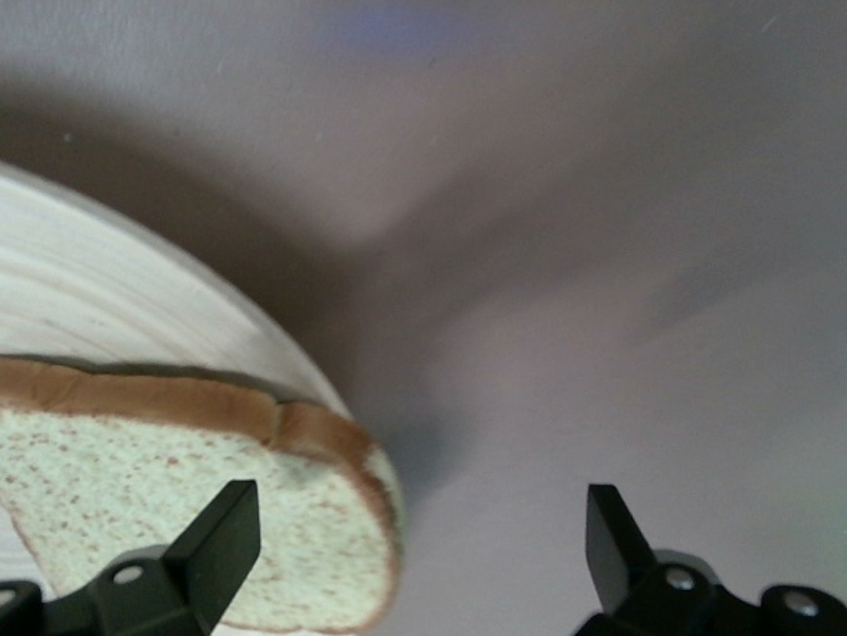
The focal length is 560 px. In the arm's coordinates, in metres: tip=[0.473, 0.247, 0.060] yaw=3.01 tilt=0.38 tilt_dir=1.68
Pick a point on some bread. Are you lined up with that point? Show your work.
Bread: pixel (112, 459)
Spot straight below the gripper: (418, 371)
Gap right in the picture ≈ -0.096 m
Gap up in the picture ≈ 0.004 m
Picture right, in the arm's axes = (cos(yaw), sin(yaw)) = (cos(3.01), sin(3.01)) = (-0.991, 0.131)
Picture up, in the arm's axes = (-sin(yaw), cos(yaw)) = (-0.131, -0.991)
Move = gap right × picture right + gap up × picture up = -0.096 × (-0.991, 0.131) + 0.004 × (-0.131, -0.991) = (0.095, -0.017) m
Target = tip + move = (0.473, 0.247) + (0.095, -0.017) = (0.568, 0.230) m
Length of the move = √(0.095² + (-0.017)²) = 0.097 m
Lined up (within 0.02 m)? 0.097 ≥ 0.02, so no
